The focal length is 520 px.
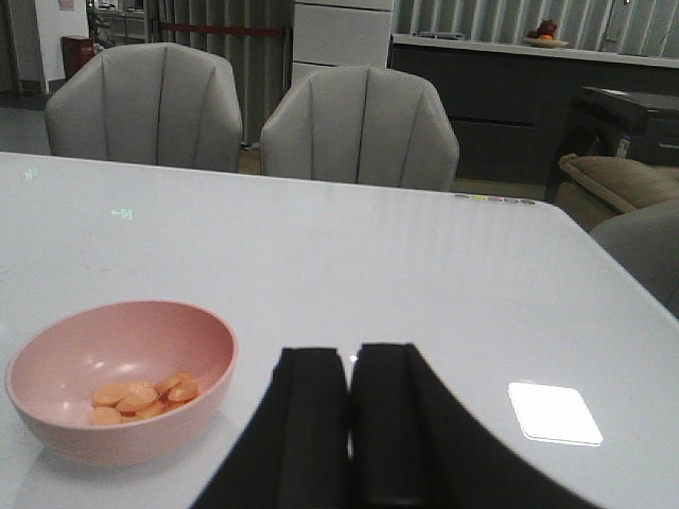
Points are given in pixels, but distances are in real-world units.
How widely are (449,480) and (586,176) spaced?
5.082 ft

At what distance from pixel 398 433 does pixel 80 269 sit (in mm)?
542

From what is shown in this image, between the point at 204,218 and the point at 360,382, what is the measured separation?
2.093 ft

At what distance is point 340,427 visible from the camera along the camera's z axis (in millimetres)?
89

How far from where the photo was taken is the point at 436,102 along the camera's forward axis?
1.216 m

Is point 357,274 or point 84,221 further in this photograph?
point 84,221

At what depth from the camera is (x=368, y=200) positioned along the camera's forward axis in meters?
0.832

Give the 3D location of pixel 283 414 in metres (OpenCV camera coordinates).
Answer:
(-0.009, 0.030, 0.090)

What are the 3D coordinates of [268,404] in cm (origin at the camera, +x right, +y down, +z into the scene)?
(-1.2, 2.9, 9.4)

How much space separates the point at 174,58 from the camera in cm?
129.8

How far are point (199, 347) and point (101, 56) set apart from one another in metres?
1.136

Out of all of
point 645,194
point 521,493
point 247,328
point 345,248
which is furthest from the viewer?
point 645,194

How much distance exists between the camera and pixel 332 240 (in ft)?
2.215

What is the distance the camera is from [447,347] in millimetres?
472

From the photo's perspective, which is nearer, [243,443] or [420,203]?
[243,443]

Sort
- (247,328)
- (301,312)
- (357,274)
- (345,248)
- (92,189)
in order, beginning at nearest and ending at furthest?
(247,328) < (301,312) < (357,274) < (345,248) < (92,189)

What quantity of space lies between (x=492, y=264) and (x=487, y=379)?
0.774ft

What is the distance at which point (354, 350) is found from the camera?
0.453 m

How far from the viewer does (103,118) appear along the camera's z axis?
1278mm

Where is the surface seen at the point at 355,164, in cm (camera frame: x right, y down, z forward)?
(4.9, -19.2, 129.2)

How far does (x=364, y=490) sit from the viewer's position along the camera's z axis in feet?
0.251

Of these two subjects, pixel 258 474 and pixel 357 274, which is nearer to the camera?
pixel 258 474

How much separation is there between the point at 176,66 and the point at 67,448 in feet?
3.824
